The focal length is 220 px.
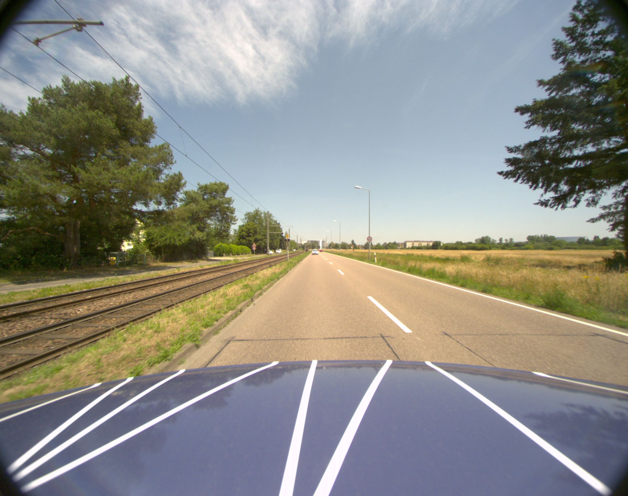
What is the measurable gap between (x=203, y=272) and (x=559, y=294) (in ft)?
67.0

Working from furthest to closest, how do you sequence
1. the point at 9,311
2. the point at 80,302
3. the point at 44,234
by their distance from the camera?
the point at 44,234 → the point at 80,302 → the point at 9,311

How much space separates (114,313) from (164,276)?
9550mm

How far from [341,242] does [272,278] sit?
45.1 meters

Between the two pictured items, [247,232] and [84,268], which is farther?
[247,232]

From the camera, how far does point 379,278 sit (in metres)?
11.9

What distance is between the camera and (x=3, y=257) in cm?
1311

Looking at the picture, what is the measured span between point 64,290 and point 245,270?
10826 millimetres

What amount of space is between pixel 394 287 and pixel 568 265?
21.3 meters

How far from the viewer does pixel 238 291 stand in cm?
831

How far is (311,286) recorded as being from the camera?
954 centimetres

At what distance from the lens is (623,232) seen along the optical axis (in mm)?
14058

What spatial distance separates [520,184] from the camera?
17.9m

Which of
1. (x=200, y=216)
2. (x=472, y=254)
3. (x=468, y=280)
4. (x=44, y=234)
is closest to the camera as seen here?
(x=468, y=280)

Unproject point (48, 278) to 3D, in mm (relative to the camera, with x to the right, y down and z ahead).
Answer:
(-17804, 1847, 14724)

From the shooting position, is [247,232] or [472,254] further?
[247,232]

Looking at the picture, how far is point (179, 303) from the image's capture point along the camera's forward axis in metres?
8.32

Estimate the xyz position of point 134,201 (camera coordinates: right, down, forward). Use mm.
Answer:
(-11839, -3217, 14473)

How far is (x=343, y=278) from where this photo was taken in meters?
11.9

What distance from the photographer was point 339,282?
33.9 feet

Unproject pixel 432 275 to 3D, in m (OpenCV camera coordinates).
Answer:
(6.00, 1.25, 11.29)

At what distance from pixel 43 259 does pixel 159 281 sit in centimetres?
1100

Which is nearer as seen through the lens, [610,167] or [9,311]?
[9,311]
